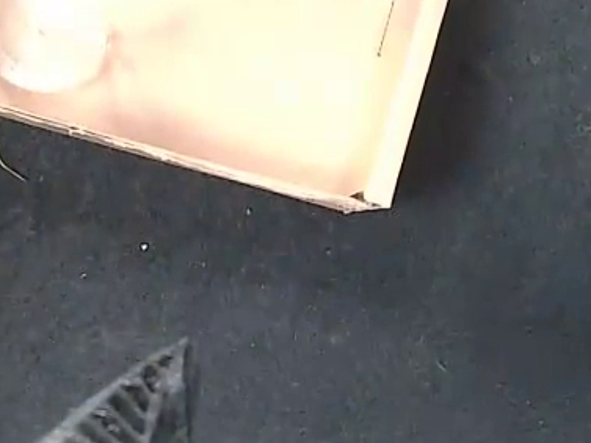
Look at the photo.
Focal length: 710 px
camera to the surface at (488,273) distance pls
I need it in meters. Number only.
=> 0.240
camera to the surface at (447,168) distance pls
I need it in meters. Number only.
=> 0.240
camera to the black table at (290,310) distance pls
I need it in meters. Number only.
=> 0.236
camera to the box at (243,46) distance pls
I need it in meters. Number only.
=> 0.237
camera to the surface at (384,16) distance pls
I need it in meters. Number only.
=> 0.239
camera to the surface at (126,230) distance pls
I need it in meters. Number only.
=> 0.235
